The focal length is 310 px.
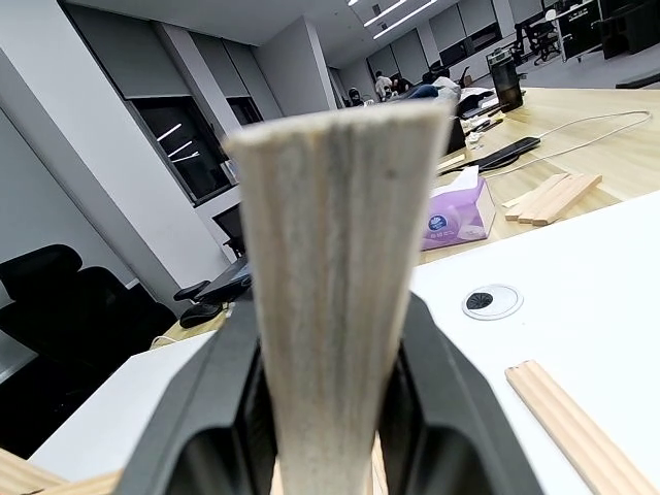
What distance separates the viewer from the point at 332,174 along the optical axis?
4.6 cm

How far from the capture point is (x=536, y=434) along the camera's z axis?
0.670ft

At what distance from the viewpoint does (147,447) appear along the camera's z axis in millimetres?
51

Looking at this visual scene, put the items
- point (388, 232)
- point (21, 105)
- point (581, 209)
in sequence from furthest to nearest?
point (21, 105), point (581, 209), point (388, 232)

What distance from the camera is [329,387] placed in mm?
64

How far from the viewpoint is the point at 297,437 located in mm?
70

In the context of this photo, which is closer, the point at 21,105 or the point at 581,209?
the point at 581,209

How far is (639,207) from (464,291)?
0.210 meters

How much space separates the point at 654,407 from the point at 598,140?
1.897 ft

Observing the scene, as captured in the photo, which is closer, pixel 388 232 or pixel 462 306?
pixel 388 232

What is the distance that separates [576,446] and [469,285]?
0.201 m

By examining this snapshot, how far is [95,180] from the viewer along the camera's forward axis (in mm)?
1468

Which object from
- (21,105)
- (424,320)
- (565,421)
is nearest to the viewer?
(424,320)

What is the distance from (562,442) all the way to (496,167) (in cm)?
64.1

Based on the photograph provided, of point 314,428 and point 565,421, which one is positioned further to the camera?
point 565,421

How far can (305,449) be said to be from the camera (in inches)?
2.84

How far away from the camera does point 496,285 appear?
345 mm

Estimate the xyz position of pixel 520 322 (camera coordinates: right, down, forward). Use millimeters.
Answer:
(175, 52, 289)

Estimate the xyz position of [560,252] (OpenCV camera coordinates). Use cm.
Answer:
(25.4, -1.5, 34.4)

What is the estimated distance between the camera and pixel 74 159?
141.8 centimetres

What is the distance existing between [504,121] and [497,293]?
93.7 cm

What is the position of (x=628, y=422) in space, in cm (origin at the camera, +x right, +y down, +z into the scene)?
(18.1, 9.5, 18.6)

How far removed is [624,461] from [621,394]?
0.154 feet
